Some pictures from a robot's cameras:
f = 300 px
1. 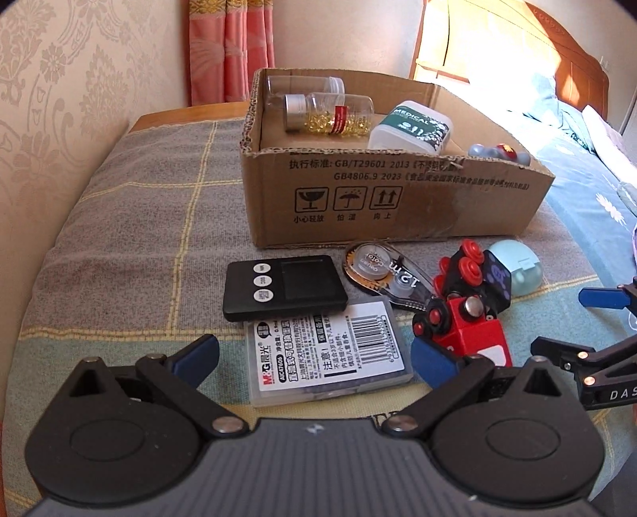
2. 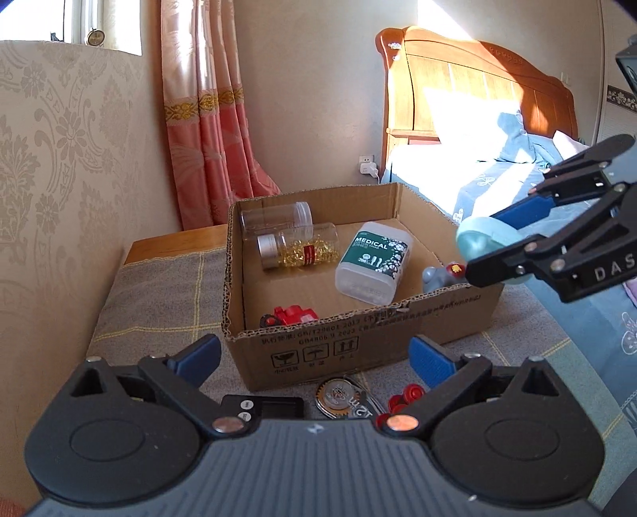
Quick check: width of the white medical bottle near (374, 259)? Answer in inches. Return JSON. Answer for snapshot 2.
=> {"answer_in": 2.5}
